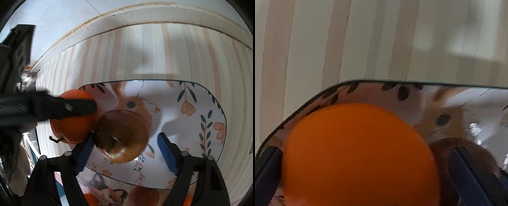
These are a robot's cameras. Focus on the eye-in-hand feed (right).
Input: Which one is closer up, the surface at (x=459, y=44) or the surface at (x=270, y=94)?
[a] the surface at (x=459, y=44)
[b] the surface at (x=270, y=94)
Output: [b]
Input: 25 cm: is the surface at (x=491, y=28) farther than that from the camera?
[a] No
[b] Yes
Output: [a]
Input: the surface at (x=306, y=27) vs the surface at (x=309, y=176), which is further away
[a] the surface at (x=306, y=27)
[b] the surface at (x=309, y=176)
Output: [a]
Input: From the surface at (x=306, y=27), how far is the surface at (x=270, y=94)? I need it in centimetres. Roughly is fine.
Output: 4 cm
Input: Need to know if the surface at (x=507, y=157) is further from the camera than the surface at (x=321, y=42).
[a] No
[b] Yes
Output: [b]
